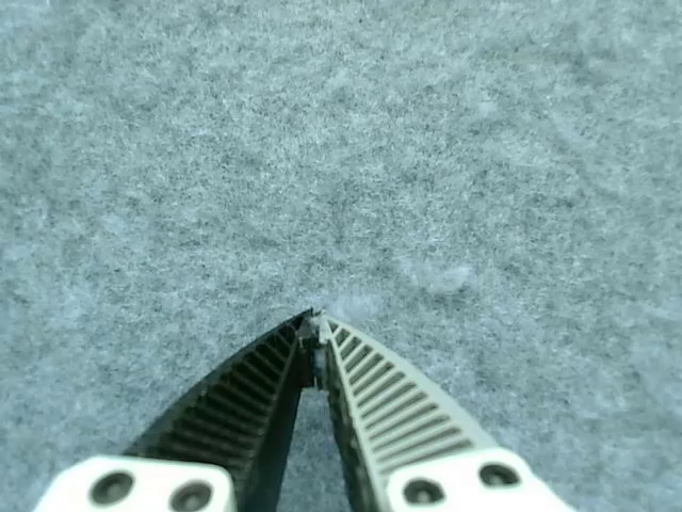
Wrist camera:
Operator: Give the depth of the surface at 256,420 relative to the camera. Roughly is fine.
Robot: 10 cm
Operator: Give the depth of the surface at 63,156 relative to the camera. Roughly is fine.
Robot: 19 cm
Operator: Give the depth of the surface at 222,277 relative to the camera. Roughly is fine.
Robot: 19 cm
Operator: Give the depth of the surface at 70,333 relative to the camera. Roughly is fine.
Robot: 19 cm
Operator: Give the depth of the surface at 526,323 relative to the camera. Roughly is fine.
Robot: 18 cm
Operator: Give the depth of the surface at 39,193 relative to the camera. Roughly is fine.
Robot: 19 cm
